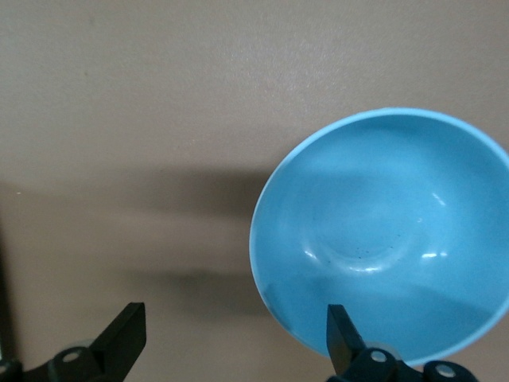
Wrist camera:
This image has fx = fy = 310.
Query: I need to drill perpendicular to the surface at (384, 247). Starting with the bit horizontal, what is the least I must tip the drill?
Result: 81 degrees
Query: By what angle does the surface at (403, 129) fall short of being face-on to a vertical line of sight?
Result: 71 degrees
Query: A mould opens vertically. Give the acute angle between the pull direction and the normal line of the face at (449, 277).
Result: 53 degrees
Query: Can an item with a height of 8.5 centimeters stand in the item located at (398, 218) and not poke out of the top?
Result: no
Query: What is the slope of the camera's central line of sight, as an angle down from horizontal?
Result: 77 degrees
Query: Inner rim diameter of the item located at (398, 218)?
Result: 12.9 centimeters
